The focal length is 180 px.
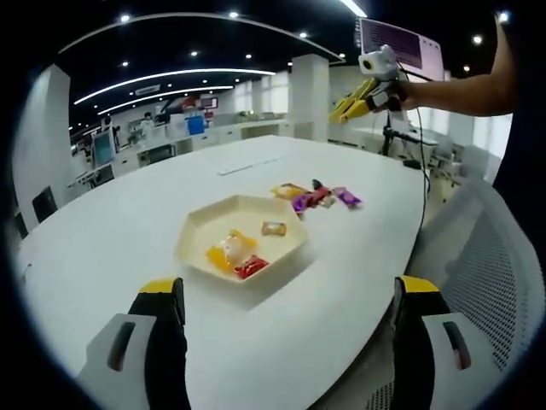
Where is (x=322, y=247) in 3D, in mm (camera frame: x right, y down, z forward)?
(63, 71, 285)

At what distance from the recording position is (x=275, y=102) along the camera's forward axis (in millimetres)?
5286

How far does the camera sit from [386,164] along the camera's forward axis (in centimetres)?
72.9

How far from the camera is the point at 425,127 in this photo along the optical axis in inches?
118.84

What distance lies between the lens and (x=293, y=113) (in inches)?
171.50

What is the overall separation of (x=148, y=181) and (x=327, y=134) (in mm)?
4521

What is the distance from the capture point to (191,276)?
0.224 meters

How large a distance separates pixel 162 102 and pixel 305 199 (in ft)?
24.606

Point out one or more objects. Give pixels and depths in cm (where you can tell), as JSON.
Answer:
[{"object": "large white table", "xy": [128, 231]}, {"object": "cream hexagonal tray", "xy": [198, 231], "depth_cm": 31.0}]

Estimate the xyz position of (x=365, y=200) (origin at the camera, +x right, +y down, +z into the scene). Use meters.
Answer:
(0.206, -0.009, 0.427)

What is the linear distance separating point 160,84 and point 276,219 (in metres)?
6.840

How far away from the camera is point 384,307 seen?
176 mm

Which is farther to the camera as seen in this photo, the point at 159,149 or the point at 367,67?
the point at 159,149

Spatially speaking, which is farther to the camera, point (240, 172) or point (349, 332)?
point (240, 172)

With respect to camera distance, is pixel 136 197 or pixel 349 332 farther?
pixel 136 197

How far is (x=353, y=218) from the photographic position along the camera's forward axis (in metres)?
0.358

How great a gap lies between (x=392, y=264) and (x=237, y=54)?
555.8cm

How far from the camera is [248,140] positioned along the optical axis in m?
1.225
